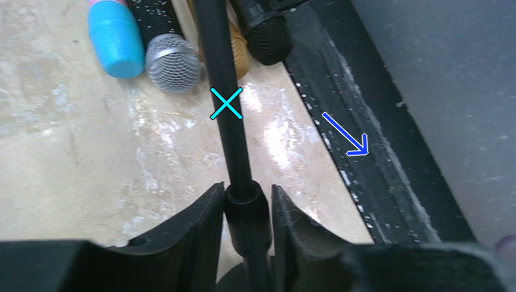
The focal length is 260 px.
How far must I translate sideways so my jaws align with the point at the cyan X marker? 0.7 centimeters to the left, roughly.
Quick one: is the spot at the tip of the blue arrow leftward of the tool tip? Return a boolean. False
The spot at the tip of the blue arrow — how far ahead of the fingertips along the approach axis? 11.2 centimeters from the fingertips.
